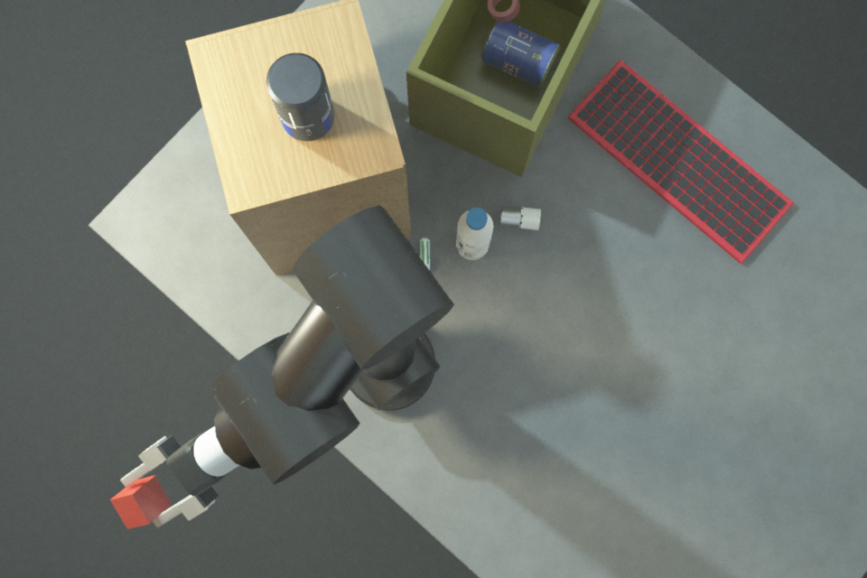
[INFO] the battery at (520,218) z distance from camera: 1.6 m.
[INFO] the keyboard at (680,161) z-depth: 1.7 m.
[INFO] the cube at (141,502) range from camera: 1.2 m.
